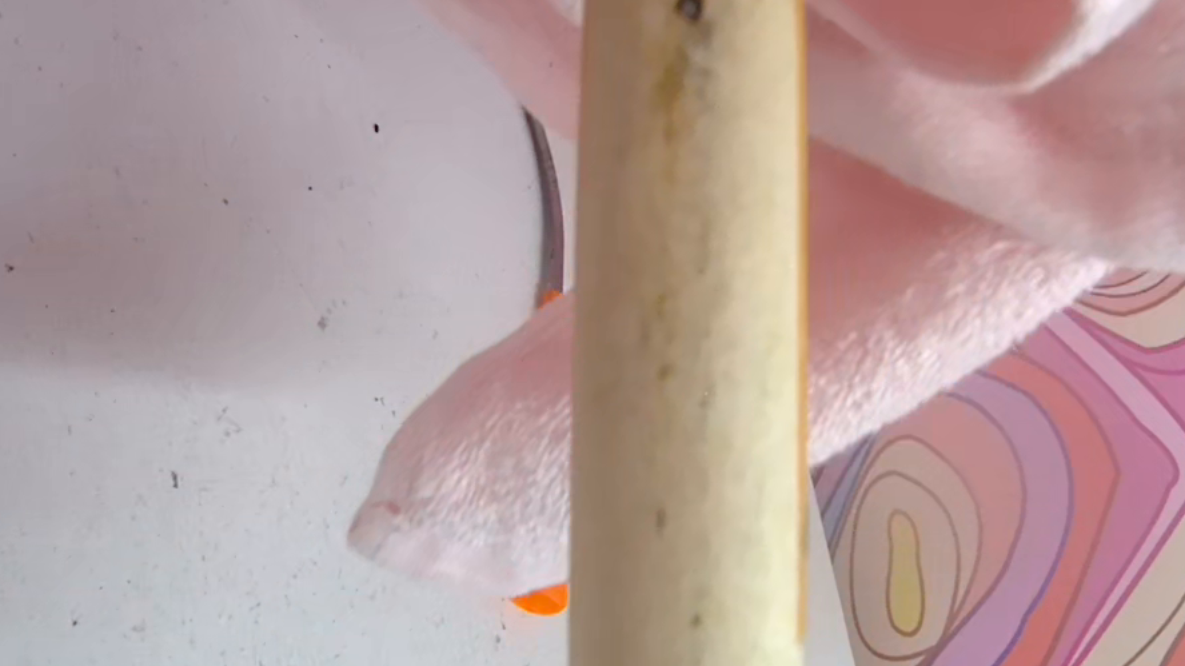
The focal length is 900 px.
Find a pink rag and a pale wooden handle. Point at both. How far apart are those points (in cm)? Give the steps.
Pink rag: at (1133, 0), depth ≈ 10.5 cm
Pale wooden handle: at (687, 518), depth ≈ 8.2 cm
Gap across the image ≈ 7.4 cm
Depth gap = 10.5 − 8.2 = 2.3 cm
Straight-line distance = √(gap across the image² + depth gap²) = √(7.4² + 2.3²) = 7.7 cm
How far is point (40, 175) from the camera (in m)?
0.229
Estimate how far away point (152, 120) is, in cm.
26.5
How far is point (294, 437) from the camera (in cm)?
27.9
